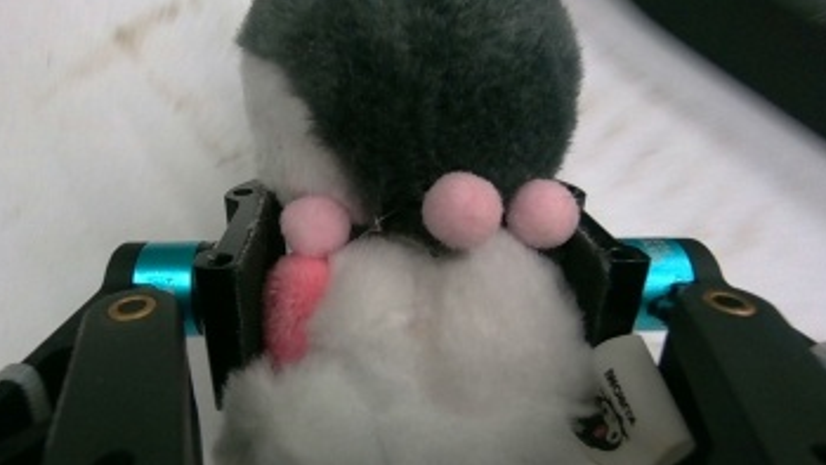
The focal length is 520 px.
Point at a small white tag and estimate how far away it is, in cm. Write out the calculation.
Pixel: (624, 421)
Endpoints: (580, 433), (665, 389)
Size in the image = √((665 - 580)² + (433 - 389)²) = 96 px
Physical size ≈ 1.4 cm
Distance from the camera = focal length · physical size / size in the image = 520 · 1.4 / 96 = 7.6 cm
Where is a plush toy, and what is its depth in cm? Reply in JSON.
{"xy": [414, 244], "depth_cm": 9.1}
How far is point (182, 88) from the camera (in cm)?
15.6
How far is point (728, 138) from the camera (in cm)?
15.3
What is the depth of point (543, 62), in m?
0.083
